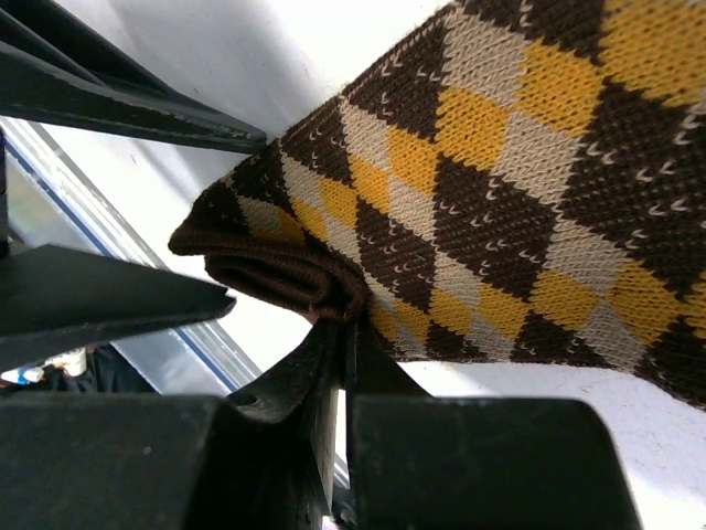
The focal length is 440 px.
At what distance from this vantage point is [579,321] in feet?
0.293

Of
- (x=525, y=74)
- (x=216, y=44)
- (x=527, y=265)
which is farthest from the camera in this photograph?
(x=216, y=44)

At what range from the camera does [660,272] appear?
73 mm

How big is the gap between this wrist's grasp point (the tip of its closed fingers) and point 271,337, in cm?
9.3

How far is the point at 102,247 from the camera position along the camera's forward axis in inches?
12.97

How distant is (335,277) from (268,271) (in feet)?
0.077

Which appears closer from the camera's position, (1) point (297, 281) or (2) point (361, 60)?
(2) point (361, 60)

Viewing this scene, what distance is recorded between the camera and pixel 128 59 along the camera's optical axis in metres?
0.118

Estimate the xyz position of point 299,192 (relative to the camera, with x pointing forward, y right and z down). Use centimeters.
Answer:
(11.5, -1.7, -1.9)

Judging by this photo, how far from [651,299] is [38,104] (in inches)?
4.85

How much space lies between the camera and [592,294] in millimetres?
83

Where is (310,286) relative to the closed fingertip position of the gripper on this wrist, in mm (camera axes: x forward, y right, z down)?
(-16, -11, -11)

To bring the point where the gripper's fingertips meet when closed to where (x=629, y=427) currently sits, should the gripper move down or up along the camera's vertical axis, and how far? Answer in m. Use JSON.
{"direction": "down", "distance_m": 0.023}

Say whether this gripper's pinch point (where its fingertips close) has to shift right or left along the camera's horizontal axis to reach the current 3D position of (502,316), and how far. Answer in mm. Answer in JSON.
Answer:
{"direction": "right", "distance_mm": 38}

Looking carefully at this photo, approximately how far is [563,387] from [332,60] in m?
0.100

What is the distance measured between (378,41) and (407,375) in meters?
0.067

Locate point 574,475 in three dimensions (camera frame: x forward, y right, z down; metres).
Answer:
(0.030, 0.015, 0.015)

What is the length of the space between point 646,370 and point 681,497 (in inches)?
2.13

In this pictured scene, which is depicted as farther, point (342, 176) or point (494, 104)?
point (342, 176)

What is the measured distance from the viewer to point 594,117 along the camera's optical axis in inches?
2.54

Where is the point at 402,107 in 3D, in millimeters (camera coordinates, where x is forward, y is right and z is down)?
(83, 8, -30)

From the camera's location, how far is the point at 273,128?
4.81 inches

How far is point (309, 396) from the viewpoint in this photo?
0.250 feet

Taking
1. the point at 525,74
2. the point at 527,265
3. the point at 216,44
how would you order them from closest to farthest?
the point at 525,74, the point at 527,265, the point at 216,44

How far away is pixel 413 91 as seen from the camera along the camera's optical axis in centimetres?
8.0

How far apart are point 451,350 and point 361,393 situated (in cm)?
4.6
